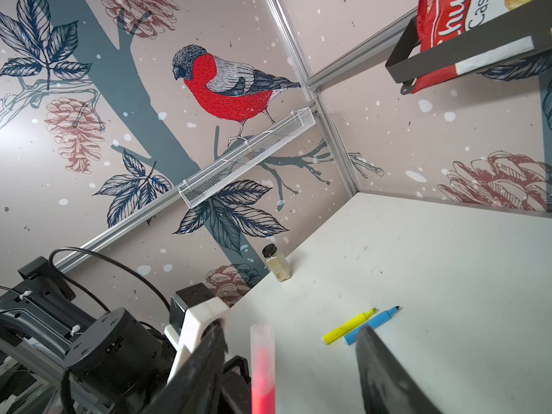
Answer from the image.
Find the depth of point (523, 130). approximately 41.3 centimeters
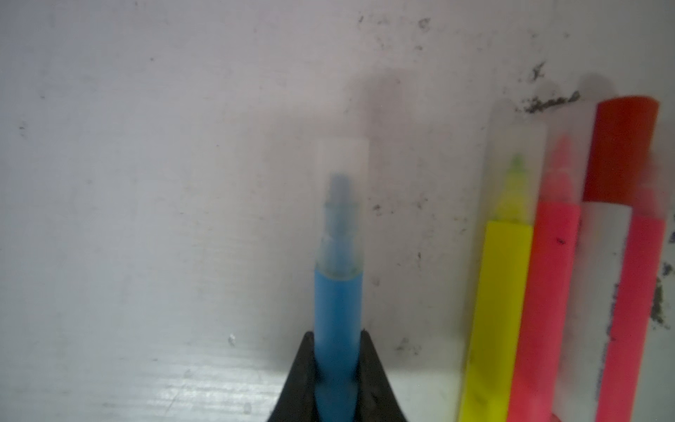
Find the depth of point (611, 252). approximately 8.9 centimeters
